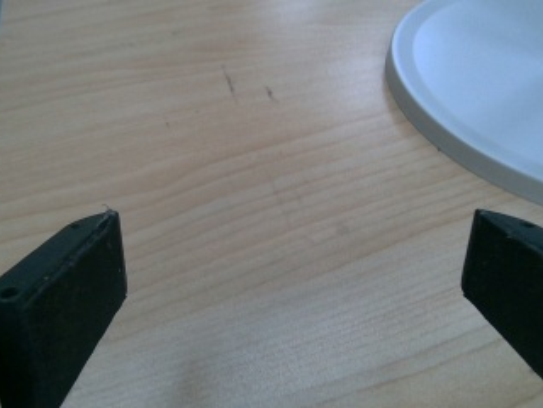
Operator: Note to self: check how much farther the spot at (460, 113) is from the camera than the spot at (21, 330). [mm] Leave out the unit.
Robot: 138
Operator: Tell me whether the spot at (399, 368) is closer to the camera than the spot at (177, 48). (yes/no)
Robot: Yes.
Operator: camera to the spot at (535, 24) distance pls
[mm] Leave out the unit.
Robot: 244
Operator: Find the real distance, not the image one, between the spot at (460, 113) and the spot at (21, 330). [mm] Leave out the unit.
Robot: 207
